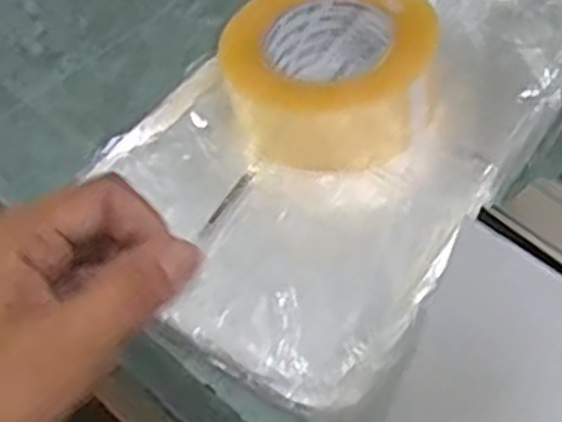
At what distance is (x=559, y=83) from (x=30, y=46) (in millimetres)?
402

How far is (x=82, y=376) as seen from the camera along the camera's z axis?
277 millimetres

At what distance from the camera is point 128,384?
1.106m

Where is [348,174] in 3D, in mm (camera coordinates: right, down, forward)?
(41, -22, 525)

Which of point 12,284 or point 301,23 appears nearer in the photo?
point 12,284

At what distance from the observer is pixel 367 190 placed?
0.515m

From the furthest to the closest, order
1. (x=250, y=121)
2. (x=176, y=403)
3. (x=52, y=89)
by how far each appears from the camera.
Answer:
(x=176, y=403)
(x=52, y=89)
(x=250, y=121)

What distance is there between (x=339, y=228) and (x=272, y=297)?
6.1 cm

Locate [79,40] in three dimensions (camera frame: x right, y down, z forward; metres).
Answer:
(-0.153, -0.131, 0.677)

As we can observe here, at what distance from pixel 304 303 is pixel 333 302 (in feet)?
0.052

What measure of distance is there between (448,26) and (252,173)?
0.176 metres

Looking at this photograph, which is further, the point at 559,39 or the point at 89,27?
the point at 89,27

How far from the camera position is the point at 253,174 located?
53.2 centimetres

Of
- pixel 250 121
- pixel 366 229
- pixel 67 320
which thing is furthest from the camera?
pixel 250 121

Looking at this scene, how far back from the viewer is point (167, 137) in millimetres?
559

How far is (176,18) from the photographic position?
2.260 ft

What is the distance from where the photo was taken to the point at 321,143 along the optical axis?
53.4 centimetres

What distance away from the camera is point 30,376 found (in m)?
0.266

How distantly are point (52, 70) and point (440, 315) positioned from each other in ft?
1.308

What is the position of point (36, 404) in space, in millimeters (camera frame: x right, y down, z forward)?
(-71, 57, 272)

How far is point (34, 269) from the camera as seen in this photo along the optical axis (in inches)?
11.02

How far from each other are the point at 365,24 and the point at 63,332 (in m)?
0.364

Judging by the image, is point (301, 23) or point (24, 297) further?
point (301, 23)
